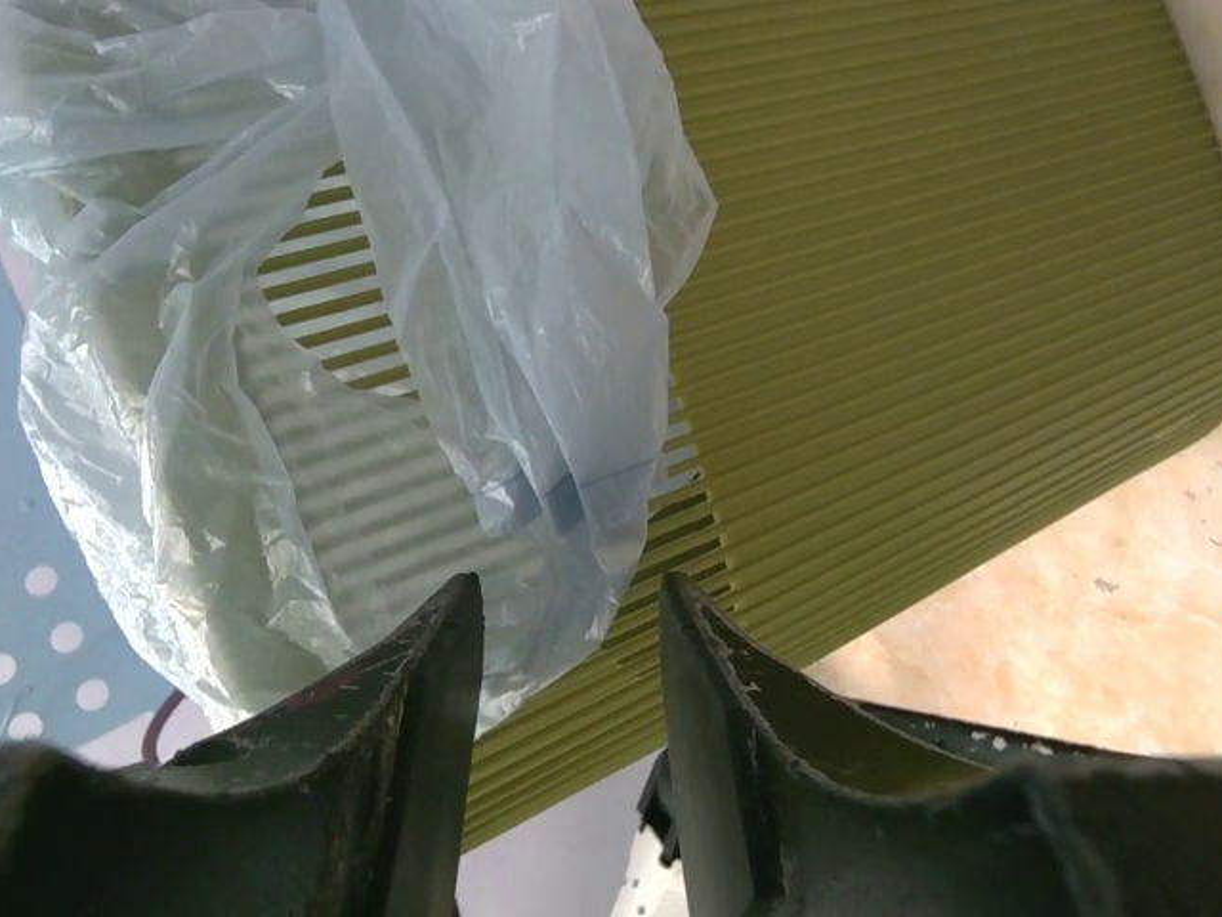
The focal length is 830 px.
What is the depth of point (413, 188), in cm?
14.6
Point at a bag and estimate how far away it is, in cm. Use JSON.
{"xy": [279, 497], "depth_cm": 15.0}
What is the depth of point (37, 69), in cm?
14.5
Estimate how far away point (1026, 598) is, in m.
0.388
